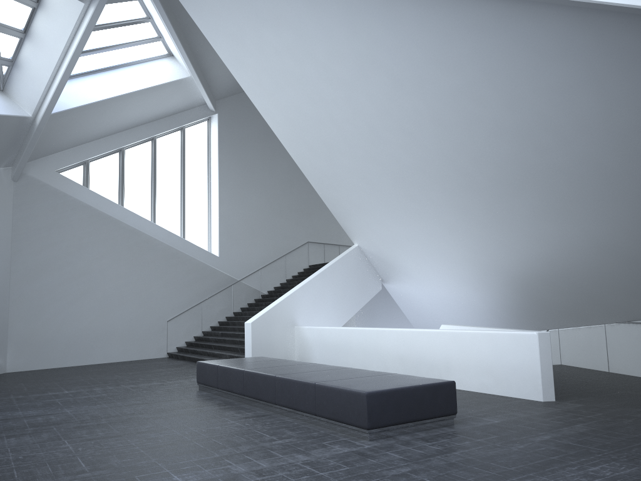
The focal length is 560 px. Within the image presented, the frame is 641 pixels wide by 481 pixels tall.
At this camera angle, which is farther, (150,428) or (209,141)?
(209,141)

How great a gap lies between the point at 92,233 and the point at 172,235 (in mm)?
3015

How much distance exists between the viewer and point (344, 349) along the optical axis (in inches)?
533

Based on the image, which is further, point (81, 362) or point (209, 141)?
point (209, 141)

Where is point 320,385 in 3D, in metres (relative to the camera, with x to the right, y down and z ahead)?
(0.00, 1.94, 7.42)

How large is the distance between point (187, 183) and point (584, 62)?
670 inches

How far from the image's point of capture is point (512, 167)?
396 inches

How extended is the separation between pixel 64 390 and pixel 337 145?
8.39 meters

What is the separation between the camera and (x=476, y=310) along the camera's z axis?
55.2 ft

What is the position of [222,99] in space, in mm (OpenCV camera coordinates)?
(-4039, -5794, 22888)

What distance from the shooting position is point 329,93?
40.1 ft

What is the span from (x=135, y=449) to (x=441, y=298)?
13.0 metres

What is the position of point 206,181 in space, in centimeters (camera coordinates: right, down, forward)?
(-463, -241, 2261)

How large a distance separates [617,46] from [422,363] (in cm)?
674

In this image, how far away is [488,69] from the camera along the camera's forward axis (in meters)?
8.52

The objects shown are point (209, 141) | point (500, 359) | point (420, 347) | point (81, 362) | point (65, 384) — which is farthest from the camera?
point (209, 141)

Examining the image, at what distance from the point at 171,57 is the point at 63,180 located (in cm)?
573

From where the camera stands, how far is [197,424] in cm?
782

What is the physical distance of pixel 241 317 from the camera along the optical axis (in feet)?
67.4

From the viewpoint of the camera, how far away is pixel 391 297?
2564cm

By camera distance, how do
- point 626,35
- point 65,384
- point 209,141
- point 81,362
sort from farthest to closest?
point 209,141, point 81,362, point 65,384, point 626,35

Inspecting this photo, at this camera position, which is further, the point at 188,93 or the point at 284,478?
the point at 188,93

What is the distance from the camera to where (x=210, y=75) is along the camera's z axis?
20.5 m
